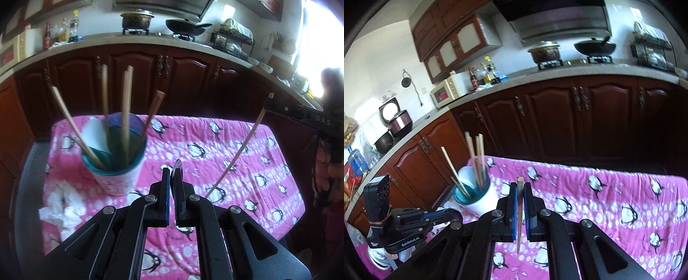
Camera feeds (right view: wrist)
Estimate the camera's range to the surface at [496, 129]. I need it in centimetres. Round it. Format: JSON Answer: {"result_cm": 113}
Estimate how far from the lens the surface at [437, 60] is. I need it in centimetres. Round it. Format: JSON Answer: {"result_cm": 113}
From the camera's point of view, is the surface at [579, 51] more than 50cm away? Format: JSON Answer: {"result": true}
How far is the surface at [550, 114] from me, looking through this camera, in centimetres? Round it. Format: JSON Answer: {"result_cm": 85}
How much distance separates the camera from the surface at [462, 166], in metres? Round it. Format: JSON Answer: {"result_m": 1.38}
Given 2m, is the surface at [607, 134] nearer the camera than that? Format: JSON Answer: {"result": true}
